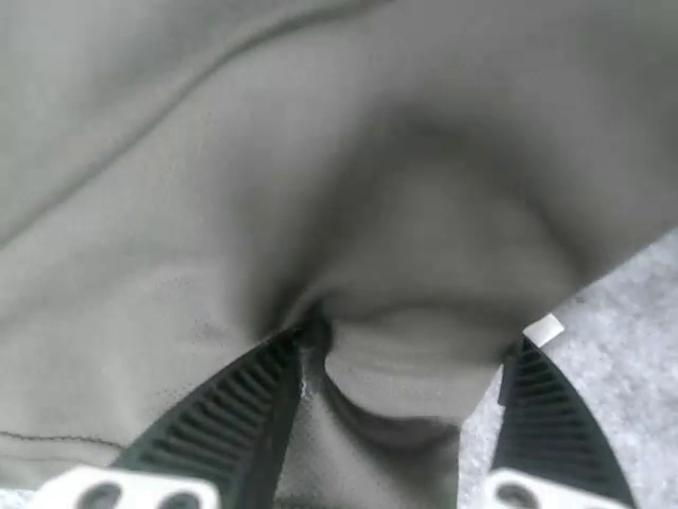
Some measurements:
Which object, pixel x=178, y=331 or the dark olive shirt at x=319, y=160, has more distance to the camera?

Looks like pixel x=178, y=331.

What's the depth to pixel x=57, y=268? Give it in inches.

5.4 inches or so.

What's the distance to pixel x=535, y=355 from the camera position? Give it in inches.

The camera is 4.3 inches from pixel x=535, y=355.

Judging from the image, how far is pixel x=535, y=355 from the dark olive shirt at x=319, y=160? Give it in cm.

About 6.8 centimetres apart.

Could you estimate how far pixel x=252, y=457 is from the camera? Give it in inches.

The camera is 3.4 inches from pixel x=252, y=457.

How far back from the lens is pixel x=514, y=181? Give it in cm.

Close to 11.5 centimetres.

